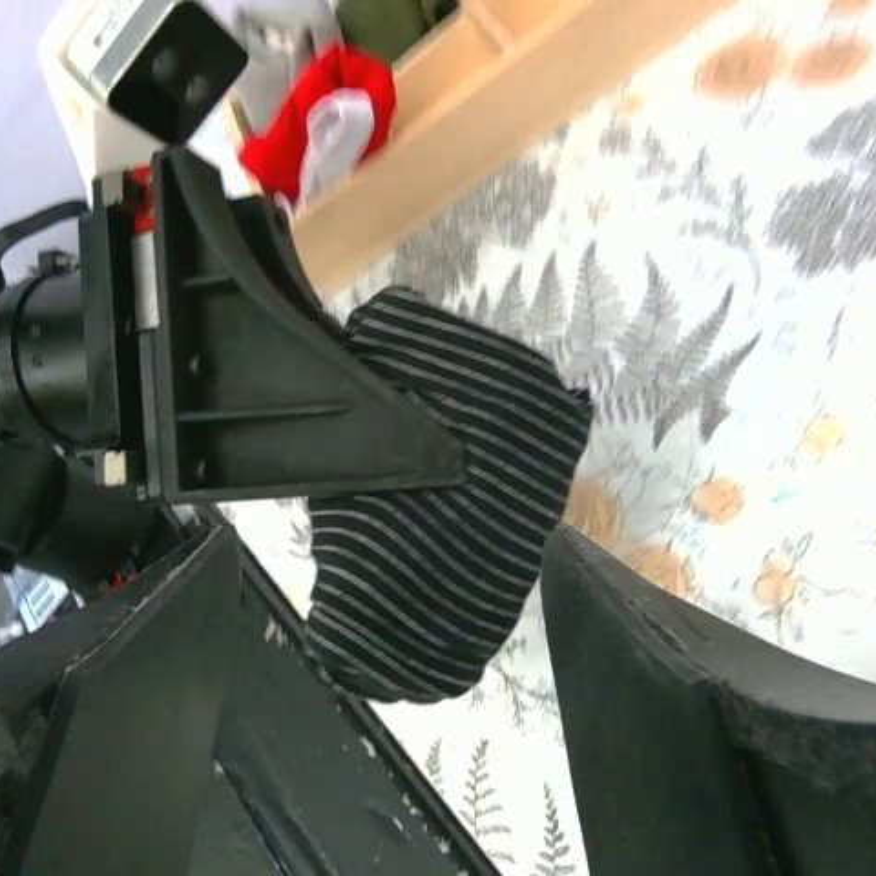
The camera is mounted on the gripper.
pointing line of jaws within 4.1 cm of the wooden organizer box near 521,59 no
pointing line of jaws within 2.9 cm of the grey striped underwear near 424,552 no
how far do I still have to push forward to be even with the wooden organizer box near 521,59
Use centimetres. 31.0 cm
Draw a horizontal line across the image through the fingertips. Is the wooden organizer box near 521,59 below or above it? above
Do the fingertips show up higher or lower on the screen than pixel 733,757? higher
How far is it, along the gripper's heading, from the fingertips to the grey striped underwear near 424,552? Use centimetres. 3.0 cm
